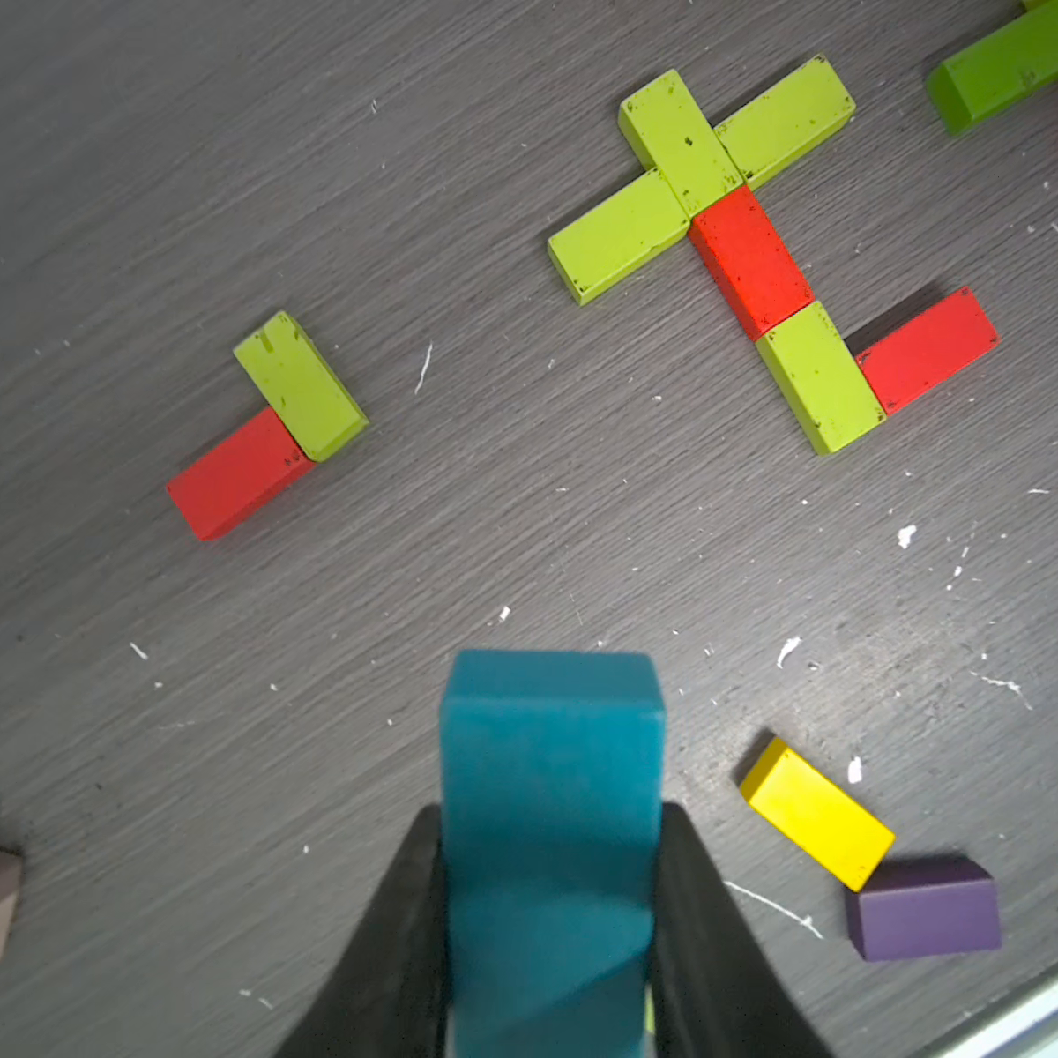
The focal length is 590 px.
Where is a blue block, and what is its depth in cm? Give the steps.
Pixel: (550, 721)
Opposite edges: (443, 854), (655, 854)
Apparent span = 655 − 443 = 212 px
Real span ≈ 2.7 cm
Depth = focal length × real span ÷ apparent span = 590 × 2.7 ÷ 212 = 7.5 cm
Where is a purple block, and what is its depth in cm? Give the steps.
Pixel: (926, 909)
Opposite edges: (847, 915), (997, 901)
Apparent span = √((997 − 847)² + (915 − 901)²) = 151 px
Real span ≈ 6.4 cm
Depth = focal length × real span ÷ apparent span = 590 × 6.4 ÷ 151 = 25.0 cm
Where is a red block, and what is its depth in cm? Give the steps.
Pixel: (732, 233)
Opposite edges: (714, 203), (784, 320)
Apparent span = √((784 − 714)² + (320 − 203)²) = 136 px
Real span ≈ 5.8 cm
Depth = focal length × real span ÷ apparent span = 590 × 5.8 ÷ 136 = 25.2 cm
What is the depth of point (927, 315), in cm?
26.4
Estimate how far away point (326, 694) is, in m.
0.281
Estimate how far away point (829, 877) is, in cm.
27.3
